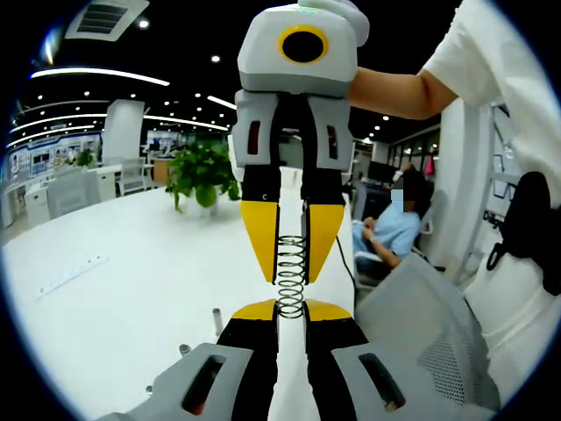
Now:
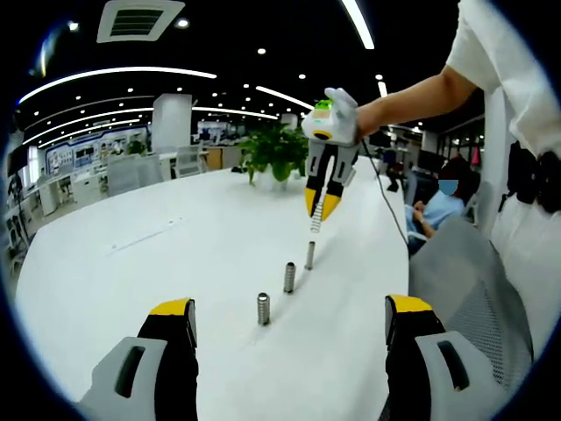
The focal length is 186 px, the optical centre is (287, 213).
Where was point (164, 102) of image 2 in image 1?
[117, 108]
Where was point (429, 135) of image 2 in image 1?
[380, 146]
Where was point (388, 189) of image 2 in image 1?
hidden
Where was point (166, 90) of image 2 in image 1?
[121, 96]
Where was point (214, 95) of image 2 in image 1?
[166, 103]
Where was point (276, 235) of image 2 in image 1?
[189, 284]
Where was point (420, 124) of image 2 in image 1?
[371, 135]
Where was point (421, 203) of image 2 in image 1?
[371, 220]
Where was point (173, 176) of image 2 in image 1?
[117, 192]
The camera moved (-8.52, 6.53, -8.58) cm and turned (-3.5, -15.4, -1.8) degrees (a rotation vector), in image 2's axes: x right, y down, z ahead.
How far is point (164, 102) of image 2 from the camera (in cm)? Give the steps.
Same point in image 1: (117, 108)
Lens distortion: too large to triangulate
Depth: about 384.9 cm
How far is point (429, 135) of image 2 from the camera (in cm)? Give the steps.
Same point in image 1: (380, 146)
Lens distortion: too large to triangulate
Depth: about 435.3 cm
